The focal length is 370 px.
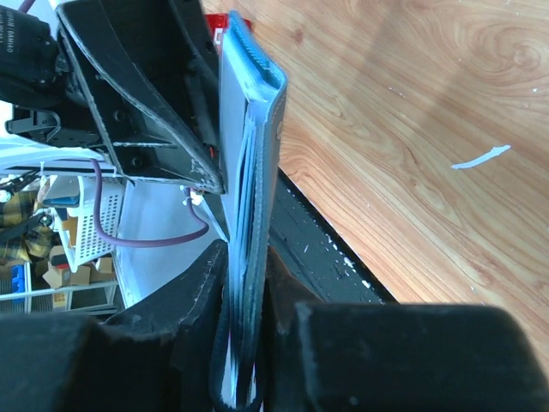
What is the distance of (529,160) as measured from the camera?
0.200 metres

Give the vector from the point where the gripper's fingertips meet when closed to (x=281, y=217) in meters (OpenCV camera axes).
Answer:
(0.020, -0.006, 0.224)

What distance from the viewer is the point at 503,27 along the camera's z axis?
0.209 metres

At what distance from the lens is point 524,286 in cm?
20.3

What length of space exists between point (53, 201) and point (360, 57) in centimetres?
72.1

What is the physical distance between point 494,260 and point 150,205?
0.614 m

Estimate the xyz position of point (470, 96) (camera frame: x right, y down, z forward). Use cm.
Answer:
(11.7, -6.5, 22.3)

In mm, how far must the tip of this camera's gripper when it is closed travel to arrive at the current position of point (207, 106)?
114

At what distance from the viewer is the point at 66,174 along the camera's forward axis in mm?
723

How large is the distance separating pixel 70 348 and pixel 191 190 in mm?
496

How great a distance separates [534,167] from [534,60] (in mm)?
56

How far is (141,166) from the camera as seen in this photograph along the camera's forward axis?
223 millimetres

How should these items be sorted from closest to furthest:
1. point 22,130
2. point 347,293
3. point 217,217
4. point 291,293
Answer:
point 291,293 < point 347,293 < point 22,130 < point 217,217

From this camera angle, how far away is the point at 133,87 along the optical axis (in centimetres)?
18.1

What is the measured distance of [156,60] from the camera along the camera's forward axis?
0.220m

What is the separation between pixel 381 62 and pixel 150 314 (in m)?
0.260

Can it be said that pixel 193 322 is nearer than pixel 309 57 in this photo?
Yes

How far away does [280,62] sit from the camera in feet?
1.221

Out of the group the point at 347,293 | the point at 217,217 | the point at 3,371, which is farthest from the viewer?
the point at 217,217

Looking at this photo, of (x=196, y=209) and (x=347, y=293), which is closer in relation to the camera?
(x=347, y=293)

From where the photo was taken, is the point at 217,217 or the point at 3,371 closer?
the point at 3,371

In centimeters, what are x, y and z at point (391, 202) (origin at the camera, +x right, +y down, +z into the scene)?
(8.4, -0.3, 26.9)

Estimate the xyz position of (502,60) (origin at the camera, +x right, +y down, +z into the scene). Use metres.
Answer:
(0.127, -0.081, 0.209)

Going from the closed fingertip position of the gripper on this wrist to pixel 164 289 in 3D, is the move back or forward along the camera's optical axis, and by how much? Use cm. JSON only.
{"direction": "back", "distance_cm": 5.6}

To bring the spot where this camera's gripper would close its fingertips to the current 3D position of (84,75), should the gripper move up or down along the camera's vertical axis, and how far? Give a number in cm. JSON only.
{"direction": "up", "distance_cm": 8.8}

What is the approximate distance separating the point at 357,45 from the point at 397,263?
0.561 ft

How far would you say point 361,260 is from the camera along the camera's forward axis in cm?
29.3
